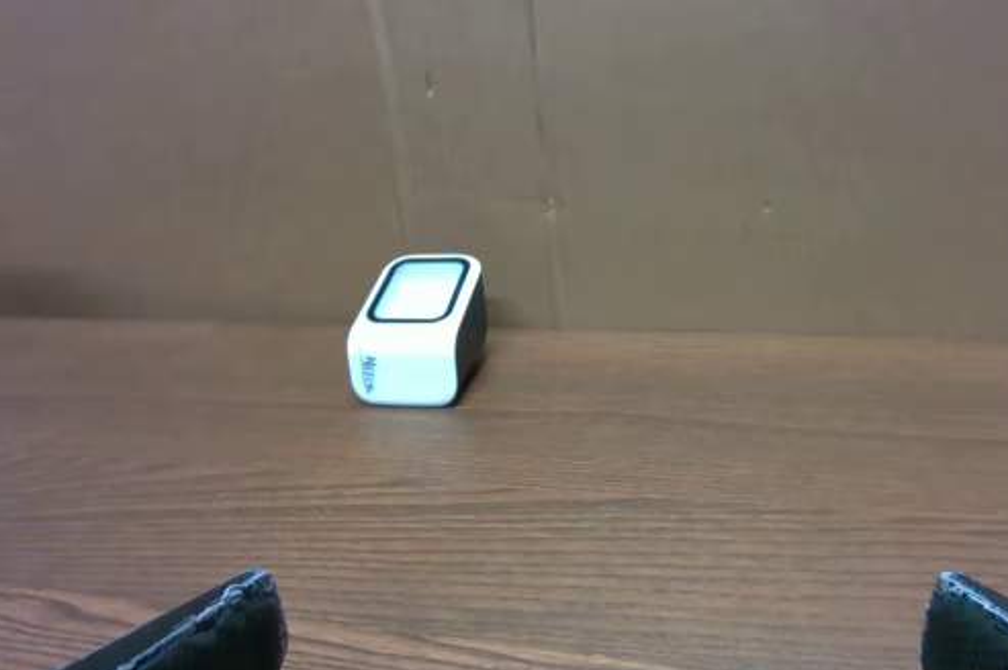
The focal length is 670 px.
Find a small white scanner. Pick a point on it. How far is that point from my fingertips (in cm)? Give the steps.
Where the fingertips would meet: pixel (597, 607), depth: about 9.5 cm
Small white scanner: pixel (416, 338), depth: about 51.0 cm
Forward = object depth - fingertip depth = 51.0 - 9.5 = 41.5 cm
Right of the fingertips: about -14.0 cm
Down from the fingertips: about -5.5 cm
Total distance = sqrt(forward^2 + right^2 + down^2) = sqrt(41.5^2 + (-14.0)^2 + (-5.5)^2) = 44.1 cm
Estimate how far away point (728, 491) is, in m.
0.41
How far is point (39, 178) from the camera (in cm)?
72.8
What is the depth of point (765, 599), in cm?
33.3
